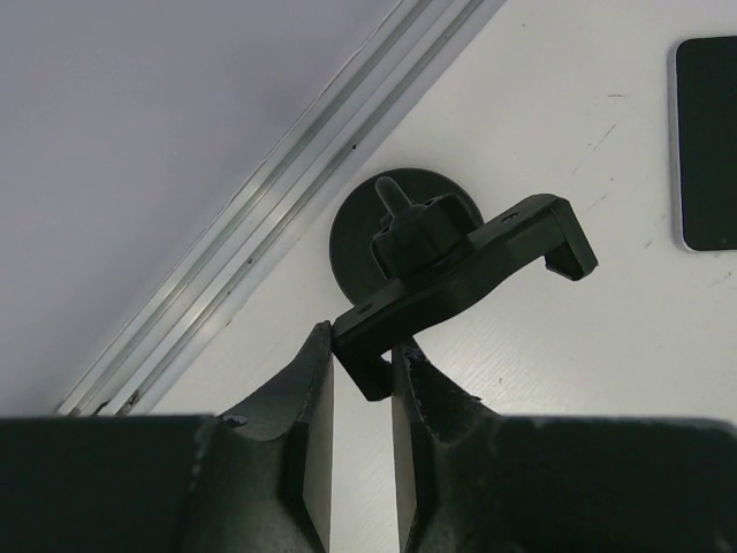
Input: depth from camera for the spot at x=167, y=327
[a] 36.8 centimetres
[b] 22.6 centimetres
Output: a
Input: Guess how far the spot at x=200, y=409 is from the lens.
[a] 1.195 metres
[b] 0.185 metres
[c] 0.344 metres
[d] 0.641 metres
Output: c
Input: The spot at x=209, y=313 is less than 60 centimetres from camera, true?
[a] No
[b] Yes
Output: b
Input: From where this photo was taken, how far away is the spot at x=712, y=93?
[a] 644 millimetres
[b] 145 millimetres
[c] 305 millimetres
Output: c
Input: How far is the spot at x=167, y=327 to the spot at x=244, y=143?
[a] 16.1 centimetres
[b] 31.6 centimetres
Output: a
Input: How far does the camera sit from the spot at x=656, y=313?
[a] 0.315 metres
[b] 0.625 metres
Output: a
